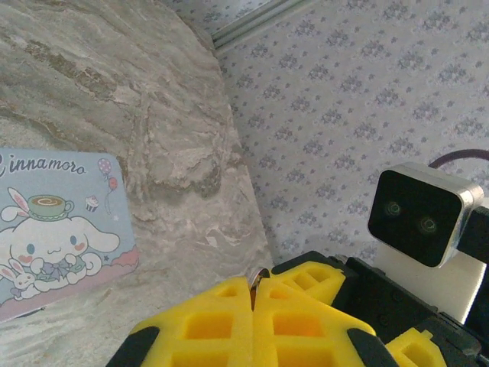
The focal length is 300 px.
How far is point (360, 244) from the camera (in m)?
0.693
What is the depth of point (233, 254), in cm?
64.1
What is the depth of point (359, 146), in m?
0.690
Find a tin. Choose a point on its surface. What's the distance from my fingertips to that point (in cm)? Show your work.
Where the fingertips would meet: pixel (249, 294), depth ≈ 9.3 cm
Tin: pixel (53, 229), depth ≈ 25.7 cm
Forward = object depth - fingertip depth = 25.7 - 9.3 = 16.4 cm
Right of the fingertips ≈ -16.6 cm
Down from the fingertips ≈ 0.5 cm
Total distance = √(forward² + right² + down²) = √(16.4² + (-16.6)² + 0.5²) = 23.3 cm
